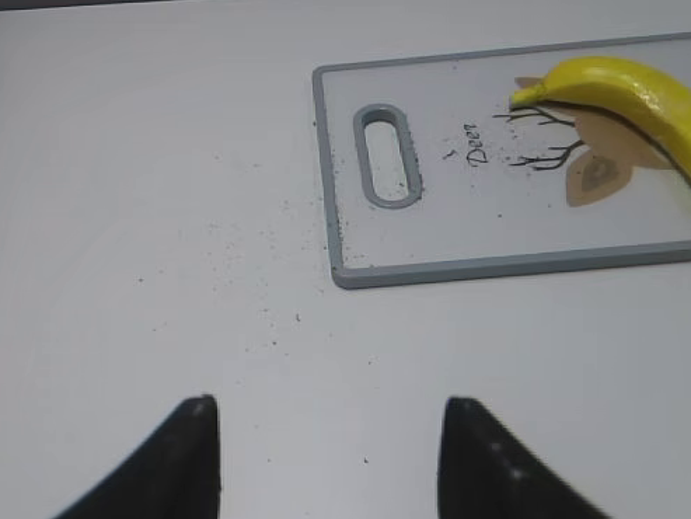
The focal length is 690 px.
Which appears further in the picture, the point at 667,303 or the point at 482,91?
the point at 482,91

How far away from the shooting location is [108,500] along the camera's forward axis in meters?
0.084

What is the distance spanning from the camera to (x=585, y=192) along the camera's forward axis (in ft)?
1.510

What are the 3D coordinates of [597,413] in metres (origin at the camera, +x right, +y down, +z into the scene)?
(0.131, 0.080, 0.366)

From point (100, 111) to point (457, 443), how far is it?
0.495 metres

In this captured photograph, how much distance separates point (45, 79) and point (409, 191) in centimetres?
32.9

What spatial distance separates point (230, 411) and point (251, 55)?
0.334 metres

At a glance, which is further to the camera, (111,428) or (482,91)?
(482,91)

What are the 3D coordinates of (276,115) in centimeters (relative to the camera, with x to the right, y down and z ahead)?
(-5.3, -11.1, 53.1)

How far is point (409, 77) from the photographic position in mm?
548

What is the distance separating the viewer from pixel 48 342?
401 mm

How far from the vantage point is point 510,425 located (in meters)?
0.105

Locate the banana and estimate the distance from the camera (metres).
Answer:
(663, 110), 0.469 metres

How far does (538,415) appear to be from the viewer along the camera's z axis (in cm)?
36.5

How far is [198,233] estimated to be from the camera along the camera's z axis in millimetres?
455

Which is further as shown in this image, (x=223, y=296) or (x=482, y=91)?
(x=482, y=91)

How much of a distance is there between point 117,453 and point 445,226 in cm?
36.6

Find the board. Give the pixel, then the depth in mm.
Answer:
(348,176), 478 mm

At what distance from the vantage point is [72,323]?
1.344 feet
